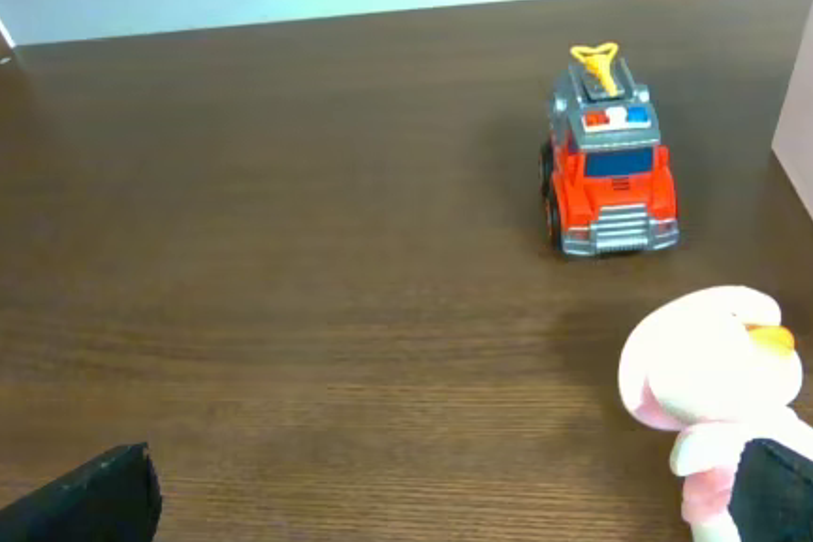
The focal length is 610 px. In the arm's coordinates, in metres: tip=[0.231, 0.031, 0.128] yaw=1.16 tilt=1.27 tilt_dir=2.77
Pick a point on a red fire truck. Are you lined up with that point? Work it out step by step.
Red fire truck: at (610, 181)
Going straight down, the gripper lands: below the picture
Error right in the picture ≈ 0.065 m
Error up in the picture ≈ 0.192 m
Picture right, in the arm's axes = (cos(yaw), sin(yaw)) = (cos(1.16), sin(1.16)) = (0.399, 0.917)
Picture up, in the arm's axes = (-sin(yaw), cos(yaw)) = (-0.917, 0.399)
Move = error right × picture right + error up × picture up = 0.065 × (0.399, 0.917) + 0.192 × (-0.917, 0.399) = (-0.150, 0.136) m
New position = tip + move = (0.231, 0.031) + (-0.150, 0.136) = (0.081, 0.167) m
Distance to move = √((-0.150)² + 0.136²) = 0.202 m
Lined up (within 0.02 m)? 0.202 ≥ 0.02, so no
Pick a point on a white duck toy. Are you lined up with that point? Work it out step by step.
White duck toy: at (712, 371)
Going straight down, the gripper lands: below the picture
Error right in the picture ≈ 0.081 m
Error up in the picture ≈ 0.082 m
Picture right, in the arm's axes = (cos(yaw), sin(yaw)) = (cos(1.16), sin(1.16)) = (0.399, 0.917)
Picture up, in the arm's axes = (-sin(yaw), cos(yaw)) = (-0.917, 0.399)
Move = error right × picture right + error up × picture up = 0.081 × (0.399, 0.917) + 0.082 × (-0.917, 0.399) = (-0.043, 0.107) m
New position = tip + move = (0.231, 0.031) + (-0.043, 0.107) = (0.188, 0.138) m
Distance to move = √((-0.043)² + 0.107²) = 0.115 m
Lined up (within 0.02 m)? 0.115 ≥ 0.02, so no
